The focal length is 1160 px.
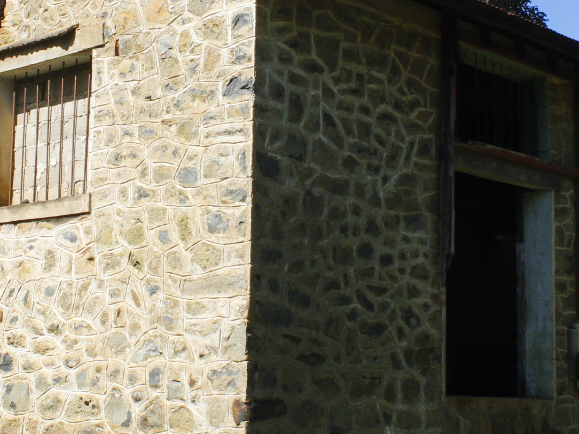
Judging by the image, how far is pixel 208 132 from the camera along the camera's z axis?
8.40 meters

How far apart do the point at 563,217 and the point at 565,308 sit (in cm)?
83

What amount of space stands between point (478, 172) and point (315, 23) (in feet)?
7.41

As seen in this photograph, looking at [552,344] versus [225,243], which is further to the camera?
[552,344]

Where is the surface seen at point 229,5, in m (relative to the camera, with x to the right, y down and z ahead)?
(-0.44, -1.55, 8.40)

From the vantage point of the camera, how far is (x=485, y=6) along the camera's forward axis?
9786mm

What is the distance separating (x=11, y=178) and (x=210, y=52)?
108 inches

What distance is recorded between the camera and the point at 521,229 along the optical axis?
36.3 ft

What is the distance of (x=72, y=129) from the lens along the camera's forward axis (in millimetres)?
9813

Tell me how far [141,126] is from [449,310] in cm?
623

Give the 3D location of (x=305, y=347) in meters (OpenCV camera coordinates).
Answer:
(0.10, 0.91, 8.39)

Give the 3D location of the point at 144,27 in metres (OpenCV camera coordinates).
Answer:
(-1.15, -1.49, 9.02)

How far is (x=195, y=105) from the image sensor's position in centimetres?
851

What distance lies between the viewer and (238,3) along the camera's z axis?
328 inches

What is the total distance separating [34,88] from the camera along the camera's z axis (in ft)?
33.6

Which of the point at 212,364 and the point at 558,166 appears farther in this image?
the point at 558,166

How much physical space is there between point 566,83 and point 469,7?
2107 millimetres

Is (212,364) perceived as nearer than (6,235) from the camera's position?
Yes

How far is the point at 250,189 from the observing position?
8.12 m

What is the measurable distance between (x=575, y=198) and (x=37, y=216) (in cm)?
501

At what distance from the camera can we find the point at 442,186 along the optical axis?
9673mm
